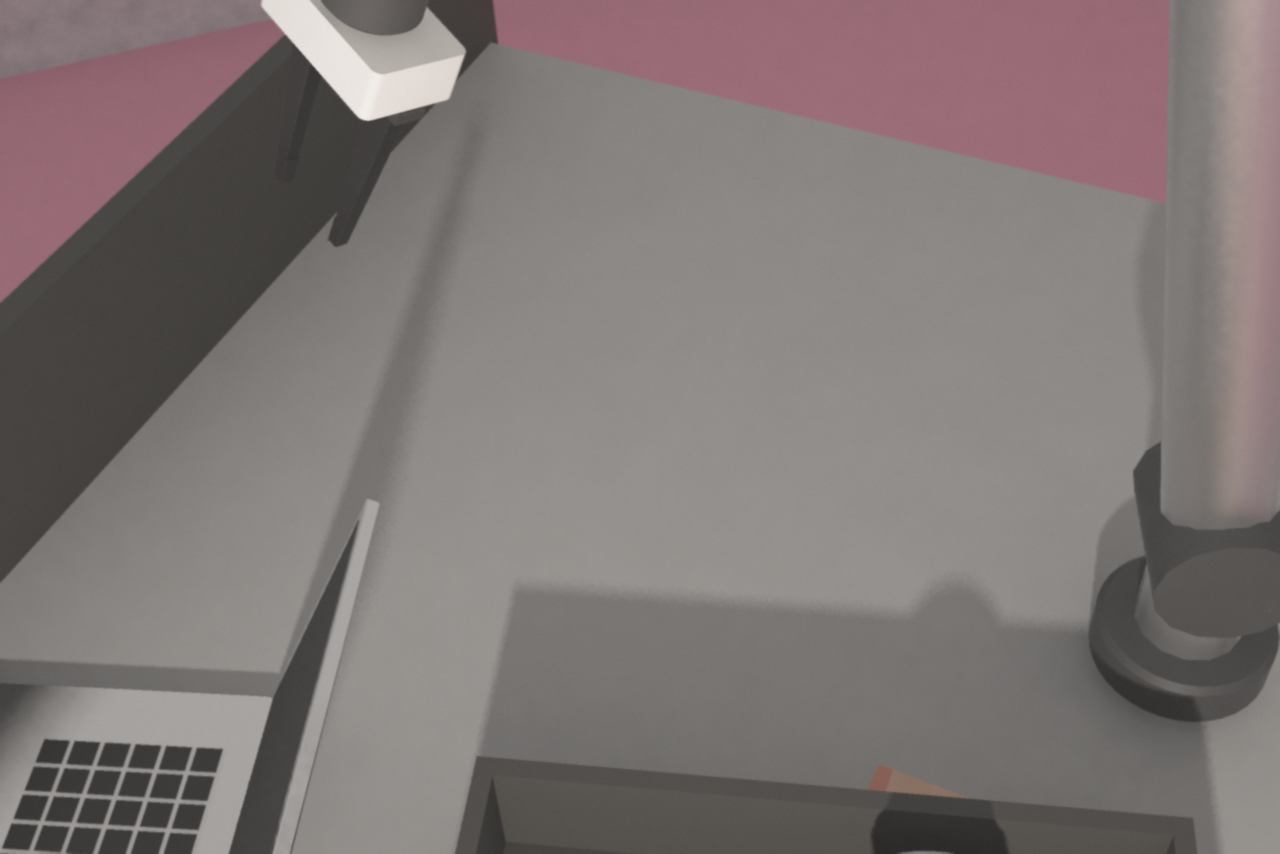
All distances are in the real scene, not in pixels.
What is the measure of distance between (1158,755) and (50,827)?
0.649 meters

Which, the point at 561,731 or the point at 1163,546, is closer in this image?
the point at 1163,546

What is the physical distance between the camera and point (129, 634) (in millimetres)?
1055

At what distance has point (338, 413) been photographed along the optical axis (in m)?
1.184

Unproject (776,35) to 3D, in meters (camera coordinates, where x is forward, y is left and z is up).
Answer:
(3.154, -0.264, 0.756)

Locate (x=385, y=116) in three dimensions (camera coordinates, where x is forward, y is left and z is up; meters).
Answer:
(0.725, 0.113, 0.138)

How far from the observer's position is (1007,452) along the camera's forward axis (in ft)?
3.713

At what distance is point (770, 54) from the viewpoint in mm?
3111

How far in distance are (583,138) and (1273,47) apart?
0.802m

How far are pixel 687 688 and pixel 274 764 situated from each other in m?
0.275

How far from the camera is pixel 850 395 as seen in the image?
1176 millimetres

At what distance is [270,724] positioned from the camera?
944 mm

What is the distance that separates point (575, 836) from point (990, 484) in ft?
1.267

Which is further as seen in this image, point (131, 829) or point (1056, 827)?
point (131, 829)

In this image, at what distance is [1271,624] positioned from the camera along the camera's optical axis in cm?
91.5

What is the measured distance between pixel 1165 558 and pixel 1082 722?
13.8 centimetres

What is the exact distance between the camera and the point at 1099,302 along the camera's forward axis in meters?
1.232

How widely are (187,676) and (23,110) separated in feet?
7.738

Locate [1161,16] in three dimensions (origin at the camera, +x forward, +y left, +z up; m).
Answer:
(3.145, -1.004, 0.791)

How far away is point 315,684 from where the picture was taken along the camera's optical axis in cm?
78.7
